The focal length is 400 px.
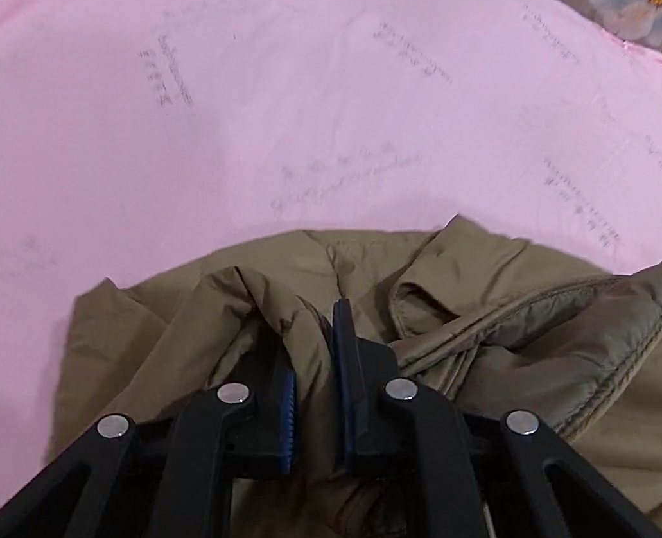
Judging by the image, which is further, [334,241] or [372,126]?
[372,126]

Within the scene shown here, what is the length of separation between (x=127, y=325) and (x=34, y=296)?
71mm

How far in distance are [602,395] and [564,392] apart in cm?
1.7

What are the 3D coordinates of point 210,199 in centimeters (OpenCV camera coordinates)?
(-6.7, -3.8, 21.1)

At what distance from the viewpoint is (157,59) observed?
260 millimetres

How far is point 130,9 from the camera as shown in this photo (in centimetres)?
27.0

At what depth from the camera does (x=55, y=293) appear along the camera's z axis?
0.537 ft

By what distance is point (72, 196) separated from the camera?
0.192m

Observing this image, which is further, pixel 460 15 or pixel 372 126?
pixel 460 15

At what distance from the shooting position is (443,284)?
0.175 metres

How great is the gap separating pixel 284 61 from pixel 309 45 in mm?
35

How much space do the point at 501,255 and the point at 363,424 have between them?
143mm

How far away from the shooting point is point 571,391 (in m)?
0.114

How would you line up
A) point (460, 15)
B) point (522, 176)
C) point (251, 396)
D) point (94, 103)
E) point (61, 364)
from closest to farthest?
point (251, 396), point (61, 364), point (94, 103), point (522, 176), point (460, 15)

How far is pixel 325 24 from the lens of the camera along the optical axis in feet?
1.032

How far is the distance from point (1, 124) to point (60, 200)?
10.9 cm

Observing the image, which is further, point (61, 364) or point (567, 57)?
point (567, 57)

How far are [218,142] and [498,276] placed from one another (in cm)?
18.1

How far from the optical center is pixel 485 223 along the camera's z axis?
242 mm

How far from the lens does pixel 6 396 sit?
0.133m

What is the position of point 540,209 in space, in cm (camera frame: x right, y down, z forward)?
(15.4, -3.9, 25.8)

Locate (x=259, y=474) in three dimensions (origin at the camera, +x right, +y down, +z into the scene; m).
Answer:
(-0.014, 0.042, 0.071)

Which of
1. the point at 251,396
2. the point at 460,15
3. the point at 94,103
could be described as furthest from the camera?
the point at 460,15
